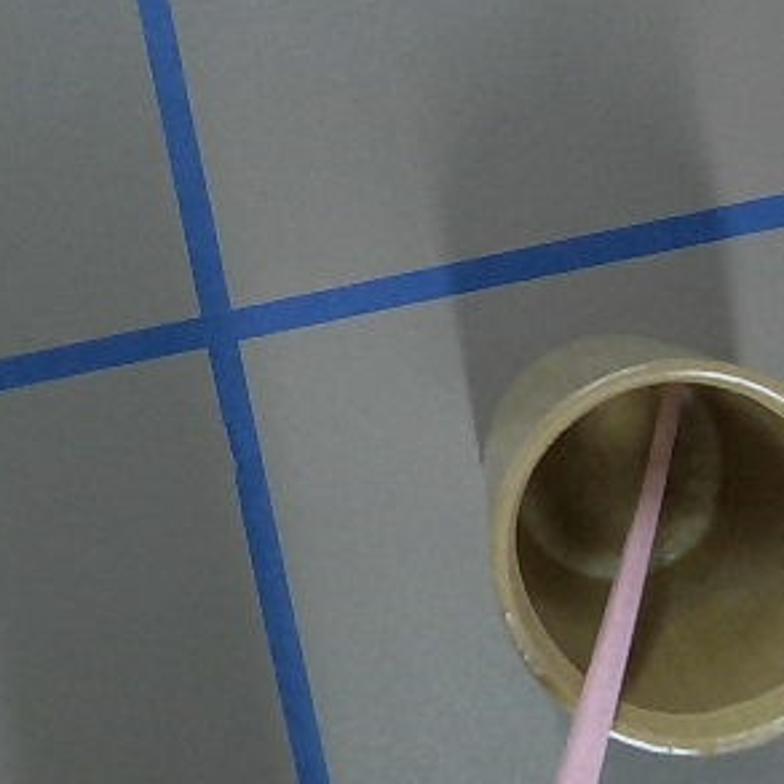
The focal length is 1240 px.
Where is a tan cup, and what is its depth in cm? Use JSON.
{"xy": [766, 598], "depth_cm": 30.1}
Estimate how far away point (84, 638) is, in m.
0.40
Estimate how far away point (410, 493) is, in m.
0.39
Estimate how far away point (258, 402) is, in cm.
39.1
